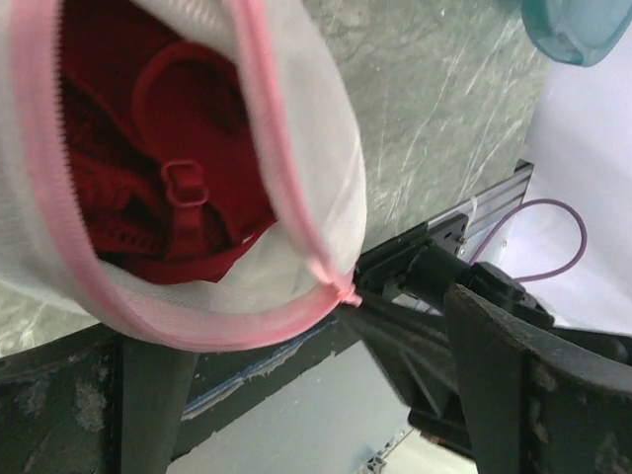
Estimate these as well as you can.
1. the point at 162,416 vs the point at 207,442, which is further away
the point at 207,442
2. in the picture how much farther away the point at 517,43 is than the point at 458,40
7.0 cm
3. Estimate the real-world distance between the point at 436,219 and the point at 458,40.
19.9 cm
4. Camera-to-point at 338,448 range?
61.3 cm
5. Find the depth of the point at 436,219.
49.2 cm
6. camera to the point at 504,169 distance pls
56.4 cm
